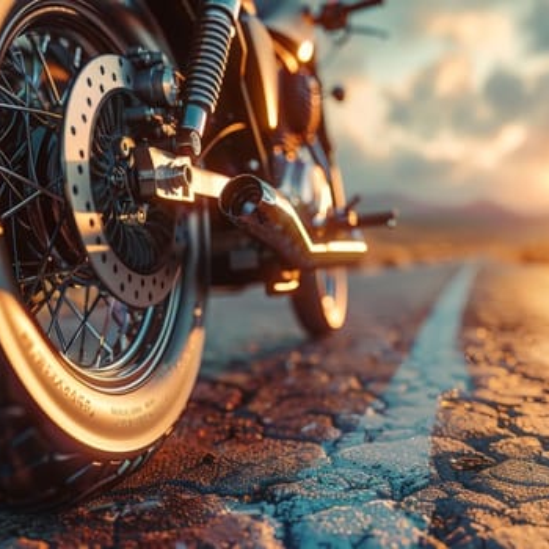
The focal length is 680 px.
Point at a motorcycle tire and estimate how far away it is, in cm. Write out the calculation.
Pixel: (322, 281)
Edges: (320, 338), (322, 145)
Apparent span = √((322 - 320)² + (338 - 145)²) = 193 px
Actual span ≈ 49.6 cm
Distance from the camera = focal length × actual span / apparent span = 680 × 49.6 / 193 = 174.8 cm
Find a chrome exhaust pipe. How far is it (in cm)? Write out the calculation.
Pixel: (281, 226)
Edges: (221, 190), (350, 264)
Apparent span = √((350 - 221)² + (264 - 190)²) = 149 px
Actual span ≈ 24.6 cm
Distance from the camera = focal length × actual span / apparent span = 680 × 24.6 / 149 = 112.3 cm
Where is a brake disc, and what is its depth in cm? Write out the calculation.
Pixel: (113, 193)
Edges: (88, 65), (141, 306)
Apparent span = √((141 - 88)² + (306 - 65)²) = 247 px
Actual span ≈ 33.0 cm
Distance from the camera = focal length × actual span / apparent span = 680 × 33.0 / 247 = 90.9 cm
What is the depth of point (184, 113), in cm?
97.6
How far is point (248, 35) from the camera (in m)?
1.18
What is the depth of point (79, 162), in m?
0.82
